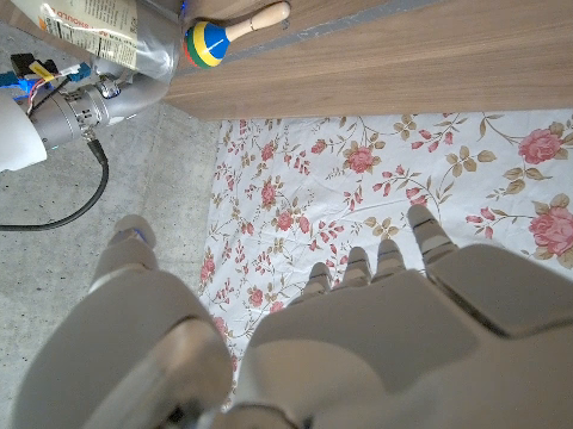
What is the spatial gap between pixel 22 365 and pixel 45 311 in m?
0.143

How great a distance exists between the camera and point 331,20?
0.345 metres

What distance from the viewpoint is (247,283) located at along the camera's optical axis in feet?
2.583

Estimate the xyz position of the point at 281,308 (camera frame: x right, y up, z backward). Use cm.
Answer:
(-1.6, -22.8, -69.4)

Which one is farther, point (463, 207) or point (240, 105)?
point (240, 105)

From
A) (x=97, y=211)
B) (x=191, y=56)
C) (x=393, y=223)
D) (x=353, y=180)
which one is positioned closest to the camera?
(x=191, y=56)

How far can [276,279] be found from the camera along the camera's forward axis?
2.356 ft

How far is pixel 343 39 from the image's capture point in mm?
376

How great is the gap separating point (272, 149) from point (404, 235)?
433 mm

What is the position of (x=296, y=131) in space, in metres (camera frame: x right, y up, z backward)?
(0.026, 0.209, -0.737)

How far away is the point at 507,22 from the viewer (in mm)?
291

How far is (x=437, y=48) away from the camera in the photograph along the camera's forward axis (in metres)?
0.351

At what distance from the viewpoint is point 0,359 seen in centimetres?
65.9

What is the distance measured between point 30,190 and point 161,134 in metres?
0.381

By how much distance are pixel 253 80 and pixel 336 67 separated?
195mm

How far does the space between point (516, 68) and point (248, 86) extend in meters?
0.456

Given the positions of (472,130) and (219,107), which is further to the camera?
(219,107)

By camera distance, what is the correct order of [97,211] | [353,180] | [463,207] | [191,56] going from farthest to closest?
[97,211] > [353,180] > [463,207] > [191,56]

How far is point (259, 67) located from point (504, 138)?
0.430 meters

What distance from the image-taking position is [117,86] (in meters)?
0.361

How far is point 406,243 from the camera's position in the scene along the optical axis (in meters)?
0.520

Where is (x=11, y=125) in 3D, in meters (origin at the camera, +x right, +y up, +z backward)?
(-0.305, 0.090, -0.282)
